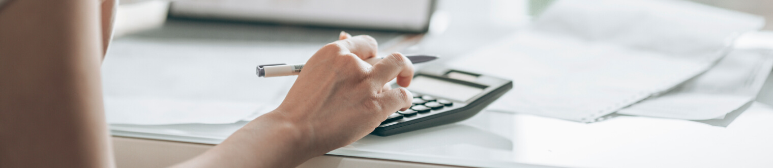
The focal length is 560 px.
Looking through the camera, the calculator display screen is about 47.4 cm away.
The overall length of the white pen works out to 13.0 cm.
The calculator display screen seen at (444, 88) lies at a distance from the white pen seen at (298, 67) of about 12.9 cm.
